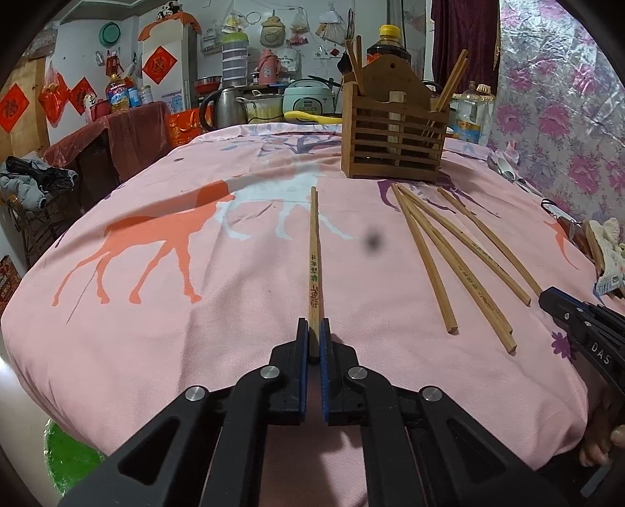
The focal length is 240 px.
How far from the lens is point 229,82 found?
1590 millimetres

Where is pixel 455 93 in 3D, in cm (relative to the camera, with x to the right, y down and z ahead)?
(66.0, -80.2, 75.2)

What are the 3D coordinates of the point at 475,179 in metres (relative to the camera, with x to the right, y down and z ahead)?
(0.304, -0.161, 0.357)

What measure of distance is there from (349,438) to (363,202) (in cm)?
22.9

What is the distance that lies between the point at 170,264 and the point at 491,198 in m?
0.436

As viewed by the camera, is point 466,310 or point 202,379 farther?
point 466,310

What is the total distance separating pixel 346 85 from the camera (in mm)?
256

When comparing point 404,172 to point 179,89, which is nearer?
point 404,172

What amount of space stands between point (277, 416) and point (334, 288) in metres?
0.101

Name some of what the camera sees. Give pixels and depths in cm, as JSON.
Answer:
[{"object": "table", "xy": [176, 351], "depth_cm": 11.3}, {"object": "printed chopstick", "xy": [315, 269], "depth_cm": 16.9}]

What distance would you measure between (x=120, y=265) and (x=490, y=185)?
56.2cm

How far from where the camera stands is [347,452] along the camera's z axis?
7.8 cm

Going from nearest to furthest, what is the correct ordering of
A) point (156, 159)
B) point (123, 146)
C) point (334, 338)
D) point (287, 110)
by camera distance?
point (334, 338), point (287, 110), point (123, 146), point (156, 159)

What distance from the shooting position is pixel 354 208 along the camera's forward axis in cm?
24.4

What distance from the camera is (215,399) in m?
0.067

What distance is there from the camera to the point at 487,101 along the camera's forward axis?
1.857 feet

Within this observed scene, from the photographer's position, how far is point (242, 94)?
0.825 metres

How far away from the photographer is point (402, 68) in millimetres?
254
